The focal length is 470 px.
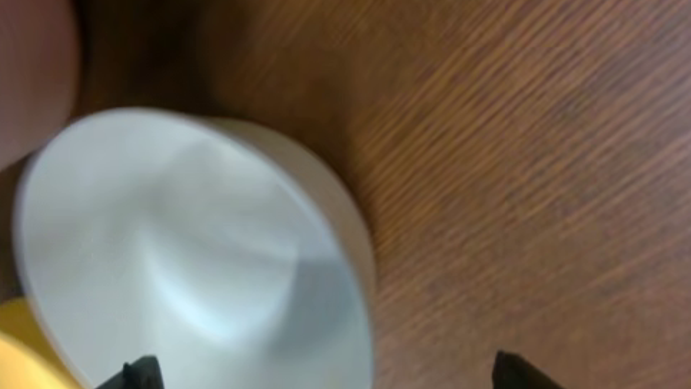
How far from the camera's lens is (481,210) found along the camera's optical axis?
0.471ft

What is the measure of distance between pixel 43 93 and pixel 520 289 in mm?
169

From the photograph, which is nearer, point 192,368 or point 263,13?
point 263,13

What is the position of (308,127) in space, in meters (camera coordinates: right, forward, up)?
(-0.012, 0.152, 0.022)

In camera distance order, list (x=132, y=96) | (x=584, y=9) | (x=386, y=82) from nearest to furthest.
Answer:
(x=584, y=9), (x=386, y=82), (x=132, y=96)

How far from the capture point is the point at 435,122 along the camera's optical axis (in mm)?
139

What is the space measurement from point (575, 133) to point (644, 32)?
2.8 centimetres

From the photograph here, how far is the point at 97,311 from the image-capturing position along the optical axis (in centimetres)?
16.7

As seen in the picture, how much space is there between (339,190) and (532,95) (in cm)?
6.2

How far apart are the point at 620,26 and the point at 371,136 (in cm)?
7.0

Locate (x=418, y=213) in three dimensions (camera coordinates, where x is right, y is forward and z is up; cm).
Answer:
(2.3, 15.0, -0.6)

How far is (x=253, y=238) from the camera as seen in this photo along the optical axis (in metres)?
0.165

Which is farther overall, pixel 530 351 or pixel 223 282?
pixel 223 282

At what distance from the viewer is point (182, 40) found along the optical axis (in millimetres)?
155

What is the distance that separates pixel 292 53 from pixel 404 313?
3.75 inches

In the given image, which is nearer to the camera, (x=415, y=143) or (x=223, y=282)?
(x=415, y=143)

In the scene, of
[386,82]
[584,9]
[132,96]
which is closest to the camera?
[584,9]

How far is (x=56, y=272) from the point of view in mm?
154

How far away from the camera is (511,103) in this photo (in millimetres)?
131

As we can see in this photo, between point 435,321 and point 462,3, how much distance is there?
0.329 ft

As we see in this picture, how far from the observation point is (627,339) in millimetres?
142

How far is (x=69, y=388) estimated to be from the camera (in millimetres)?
160

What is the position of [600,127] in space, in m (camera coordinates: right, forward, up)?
(0.067, 0.127, 0.017)
